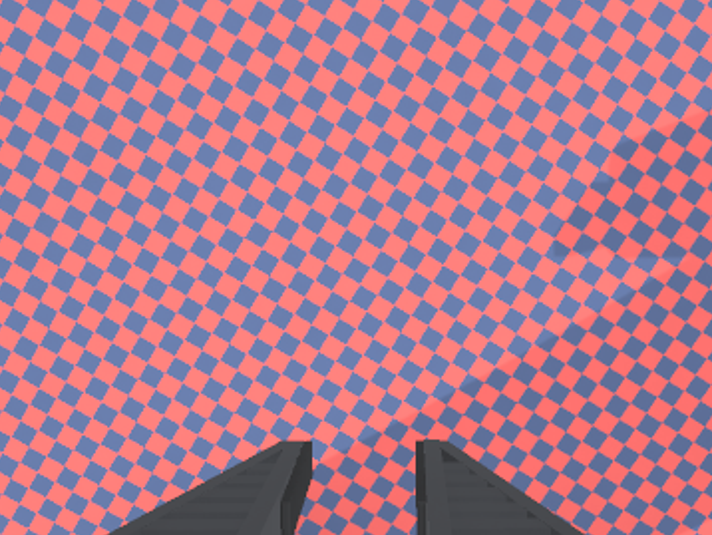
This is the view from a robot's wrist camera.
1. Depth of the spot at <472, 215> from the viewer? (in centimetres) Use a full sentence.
Measured from the camera, the spot at <472, 215> is 29.8 centimetres away.
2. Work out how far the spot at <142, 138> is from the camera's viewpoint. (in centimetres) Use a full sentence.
The estimated depth of the spot at <142, 138> from the camera is 30.2 centimetres.
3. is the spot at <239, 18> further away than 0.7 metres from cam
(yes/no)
no
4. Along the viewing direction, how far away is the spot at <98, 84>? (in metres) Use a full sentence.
The camera is separated from the spot at <98, 84> by 0.300 metres.
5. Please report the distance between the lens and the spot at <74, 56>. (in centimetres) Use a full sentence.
Looking through the camera, the spot at <74, 56> is about 30.0 centimetres away.
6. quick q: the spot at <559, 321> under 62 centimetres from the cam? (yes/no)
yes
